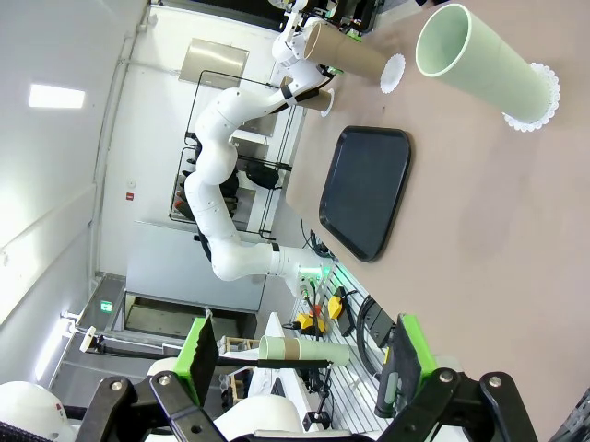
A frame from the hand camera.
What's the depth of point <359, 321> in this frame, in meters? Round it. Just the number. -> 0.87
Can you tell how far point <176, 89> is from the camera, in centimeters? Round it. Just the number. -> 401
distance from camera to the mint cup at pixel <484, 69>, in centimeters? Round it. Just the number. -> 25
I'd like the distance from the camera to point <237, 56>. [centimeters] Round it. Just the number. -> 406
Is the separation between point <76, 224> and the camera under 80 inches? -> no
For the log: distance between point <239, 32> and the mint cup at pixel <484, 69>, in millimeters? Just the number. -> 4627
